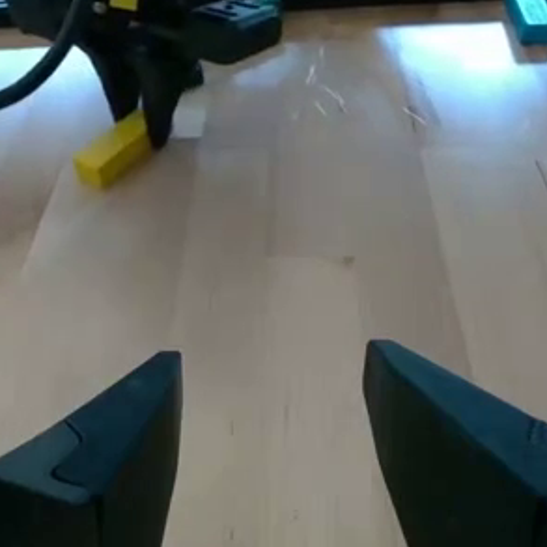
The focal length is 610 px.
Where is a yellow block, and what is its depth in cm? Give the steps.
Location: (120, 150)
Opposite edges: (80, 178), (144, 131)
Size in pixels = √((144 − 80)² + (178 − 131)²) = 79 px
Physical size ≈ 5.3 cm
Distance from the camera = focal length × physical size / size in pixels = 610 × 5.3 / 79 = 40.9 cm
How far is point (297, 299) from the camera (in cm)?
31.3
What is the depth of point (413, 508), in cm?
8.6
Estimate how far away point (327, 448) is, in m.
0.26
